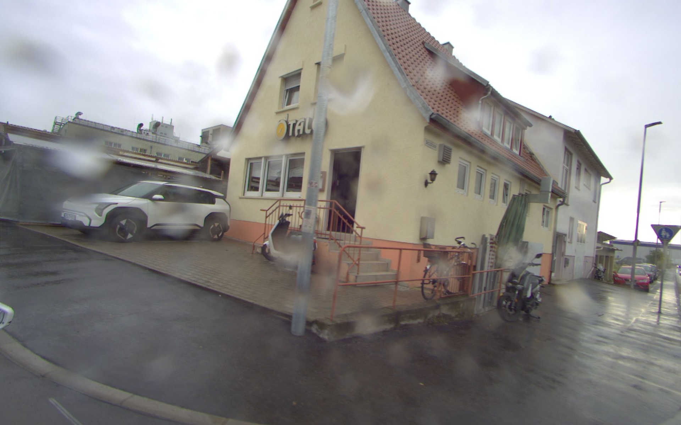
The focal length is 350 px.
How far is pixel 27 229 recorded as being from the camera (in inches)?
356

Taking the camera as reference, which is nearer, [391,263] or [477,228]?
[391,263]

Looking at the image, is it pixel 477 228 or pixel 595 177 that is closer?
pixel 477 228

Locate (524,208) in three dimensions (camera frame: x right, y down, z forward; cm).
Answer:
(472, -34, 907)

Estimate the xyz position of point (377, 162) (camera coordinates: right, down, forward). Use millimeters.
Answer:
(854, -1370, 8321)

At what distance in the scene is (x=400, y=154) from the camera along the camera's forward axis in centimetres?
788

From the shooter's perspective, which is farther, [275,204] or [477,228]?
[477,228]

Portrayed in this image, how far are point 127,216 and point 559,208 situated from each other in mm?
16729

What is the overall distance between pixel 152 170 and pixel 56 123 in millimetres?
74310

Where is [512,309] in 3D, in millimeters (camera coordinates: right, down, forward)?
(3430, 1701, 7058)

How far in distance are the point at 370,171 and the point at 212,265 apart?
412 centimetres

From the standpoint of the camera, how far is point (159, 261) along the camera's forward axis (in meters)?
6.77

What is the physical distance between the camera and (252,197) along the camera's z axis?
1192 centimetres

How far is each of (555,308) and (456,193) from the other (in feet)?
13.8

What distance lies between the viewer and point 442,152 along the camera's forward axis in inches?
312

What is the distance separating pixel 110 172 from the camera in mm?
10793

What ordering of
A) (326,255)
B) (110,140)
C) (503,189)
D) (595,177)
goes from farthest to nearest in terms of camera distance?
(110,140)
(595,177)
(503,189)
(326,255)

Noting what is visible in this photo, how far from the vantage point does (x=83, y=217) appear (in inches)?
313

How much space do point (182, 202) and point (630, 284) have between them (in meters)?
25.5

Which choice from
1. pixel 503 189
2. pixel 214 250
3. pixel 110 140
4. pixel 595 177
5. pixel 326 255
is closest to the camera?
pixel 326 255

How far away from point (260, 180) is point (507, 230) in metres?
9.04

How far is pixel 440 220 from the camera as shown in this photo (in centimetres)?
823

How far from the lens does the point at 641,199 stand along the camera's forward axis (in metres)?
21.3
